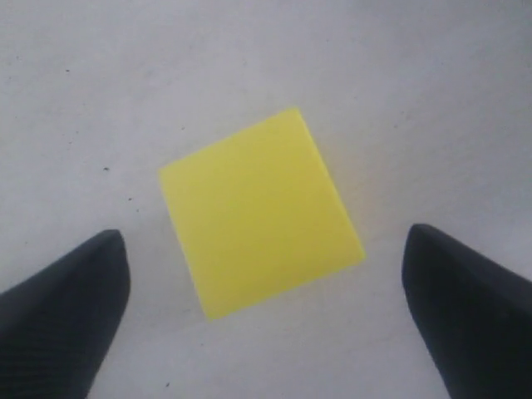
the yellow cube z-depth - 140 mm
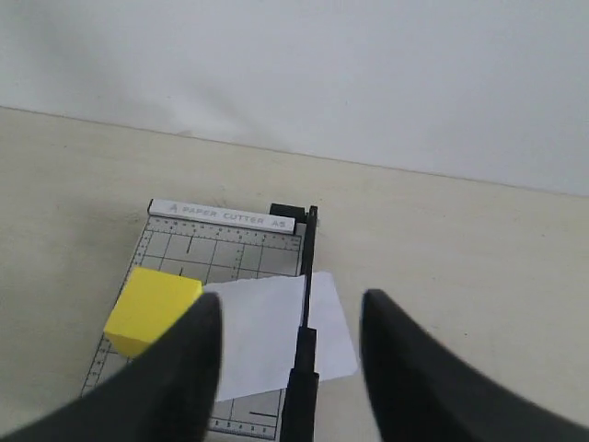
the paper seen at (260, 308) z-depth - 450 mm
